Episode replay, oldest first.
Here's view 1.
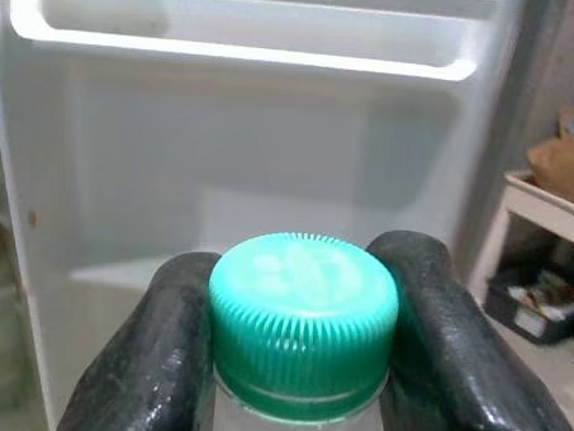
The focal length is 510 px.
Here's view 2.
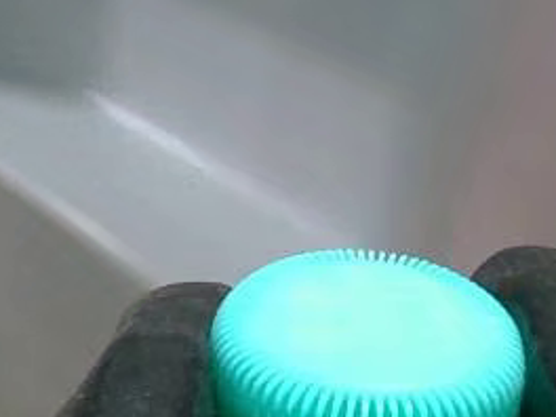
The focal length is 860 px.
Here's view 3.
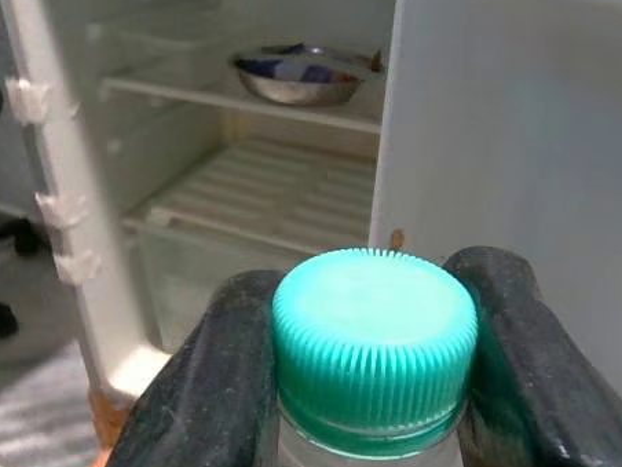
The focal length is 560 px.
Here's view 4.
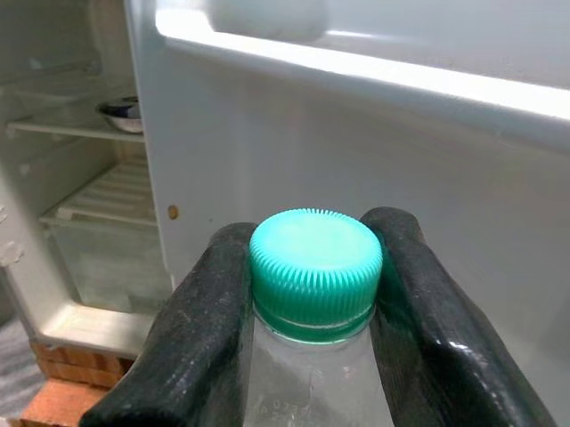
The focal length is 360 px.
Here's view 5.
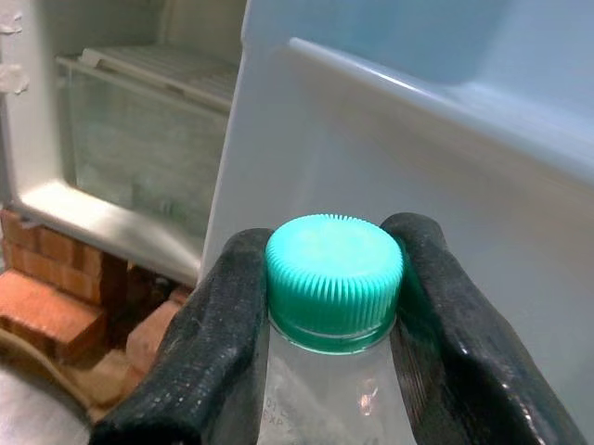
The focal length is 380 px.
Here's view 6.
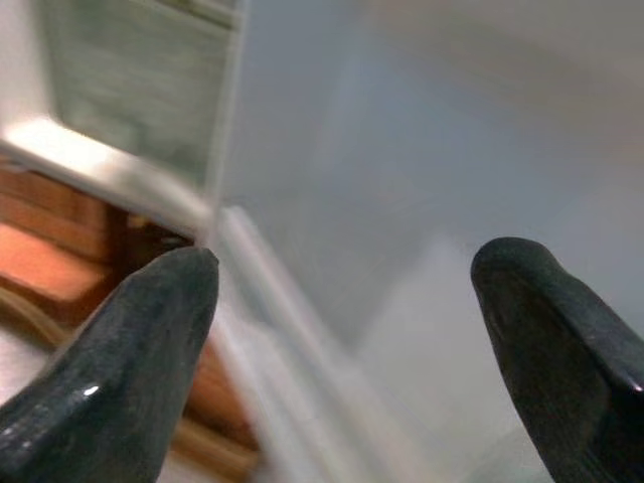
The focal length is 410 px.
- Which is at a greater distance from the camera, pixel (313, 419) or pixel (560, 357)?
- pixel (313, 419)
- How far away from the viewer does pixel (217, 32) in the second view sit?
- 33.4 centimeters
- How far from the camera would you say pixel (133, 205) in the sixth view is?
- 57.4 centimeters
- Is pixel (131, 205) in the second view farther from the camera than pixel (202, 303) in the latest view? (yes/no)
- yes
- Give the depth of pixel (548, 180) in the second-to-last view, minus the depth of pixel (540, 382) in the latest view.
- 8.2 centimeters
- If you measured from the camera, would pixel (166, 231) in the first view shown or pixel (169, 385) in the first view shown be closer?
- pixel (169, 385) in the first view shown
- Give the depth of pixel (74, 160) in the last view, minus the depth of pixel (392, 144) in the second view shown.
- 30.2 centimeters
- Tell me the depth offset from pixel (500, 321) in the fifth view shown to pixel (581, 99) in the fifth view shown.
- 13.0 centimeters
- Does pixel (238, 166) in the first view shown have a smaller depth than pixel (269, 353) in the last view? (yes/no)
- no
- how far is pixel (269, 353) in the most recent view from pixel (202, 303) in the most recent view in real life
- 26.1 centimeters
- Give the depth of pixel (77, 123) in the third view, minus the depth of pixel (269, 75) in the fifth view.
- 33.5 centimeters
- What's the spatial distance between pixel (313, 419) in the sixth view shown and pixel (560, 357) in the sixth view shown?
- 27.5 centimeters
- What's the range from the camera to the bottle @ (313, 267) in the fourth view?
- 7.0 centimeters
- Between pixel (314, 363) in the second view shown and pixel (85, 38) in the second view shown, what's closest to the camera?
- pixel (314, 363) in the second view shown
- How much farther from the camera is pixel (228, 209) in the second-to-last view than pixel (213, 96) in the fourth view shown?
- 5.9 centimeters
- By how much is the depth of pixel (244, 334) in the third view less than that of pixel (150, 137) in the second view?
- 30.0 centimeters
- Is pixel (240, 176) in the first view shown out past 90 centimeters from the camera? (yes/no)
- no
